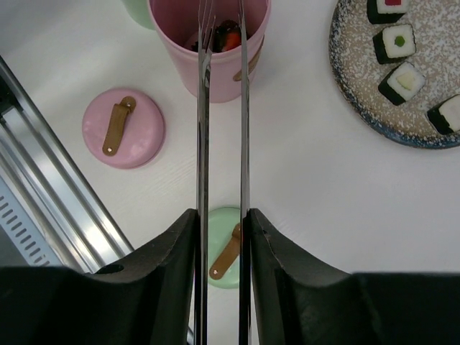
The speckled plate near x=433, y=18 and the red-centred sushi roll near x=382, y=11 differ in distance from the gripper's fingertips, and the farther object is the speckled plate.
The green container near x=139, y=14 is placed, relative to the speckled plate near x=433, y=18, to the left in this shot.
